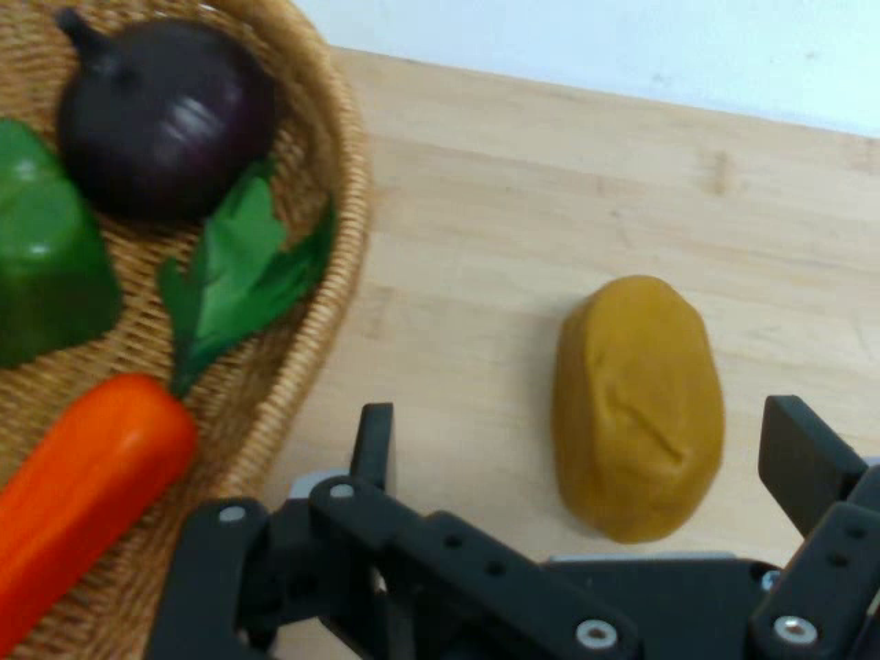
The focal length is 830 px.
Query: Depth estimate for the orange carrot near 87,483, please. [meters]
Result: 0.27 m
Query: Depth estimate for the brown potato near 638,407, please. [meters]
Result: 0.28 m
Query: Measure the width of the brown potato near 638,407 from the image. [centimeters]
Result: 6 cm
